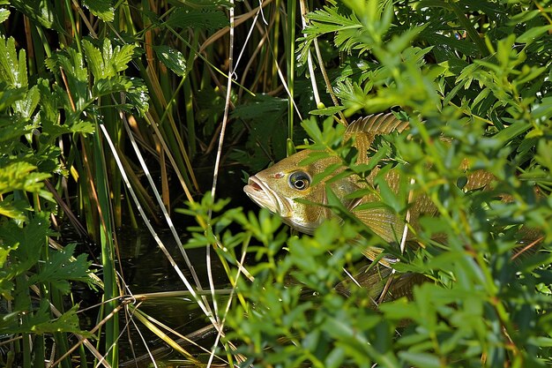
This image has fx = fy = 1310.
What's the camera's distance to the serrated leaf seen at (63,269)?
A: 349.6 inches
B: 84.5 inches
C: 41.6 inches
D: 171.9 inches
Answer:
C
